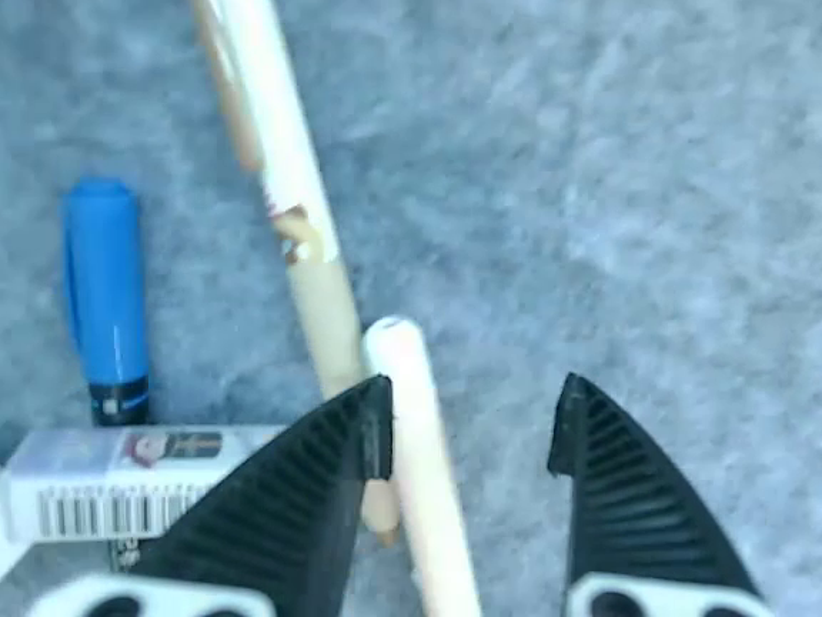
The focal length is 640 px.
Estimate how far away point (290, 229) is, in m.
0.118
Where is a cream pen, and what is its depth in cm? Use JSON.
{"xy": [273, 162], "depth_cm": 11.4}
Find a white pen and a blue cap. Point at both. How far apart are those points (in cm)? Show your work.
White pen: at (420, 462), depth ≈ 13.0 cm
Blue cap: at (103, 296), depth ≈ 12.4 cm
Gap across the image ≈ 6.9 cm
Depth gap = 13.0 − 12.4 = 0.6 cm
Distance = √(gap across the image² + depth gap²) = √(6.9² + 0.6²) = 6.9 cm
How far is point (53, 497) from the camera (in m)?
0.118
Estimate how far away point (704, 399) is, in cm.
13.4
